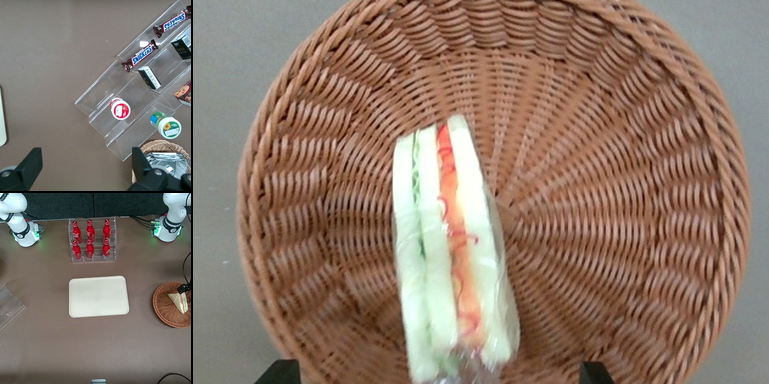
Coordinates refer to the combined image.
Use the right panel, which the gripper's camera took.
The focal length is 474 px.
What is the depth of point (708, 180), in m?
0.266
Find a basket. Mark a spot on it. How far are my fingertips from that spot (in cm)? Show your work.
Where the fingertips would meet: pixel (443, 368), depth ≈ 16.3 cm
Basket: pixel (634, 224), depth ≈ 30.4 cm
Forward = object depth - fingertip depth = 30.4 - 16.3 = 14.1 cm
Right of the fingertips ≈ 11.2 cm
Down from the fingertips ≈ -4.8 cm
Total distance = √(forward² + right² + down²) = √(14.1² + 11.2² + (-4.8)²) = 18.6 cm
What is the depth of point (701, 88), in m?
0.251
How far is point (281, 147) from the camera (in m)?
0.274
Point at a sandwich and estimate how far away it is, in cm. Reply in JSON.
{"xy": [452, 266], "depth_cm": 22.4}
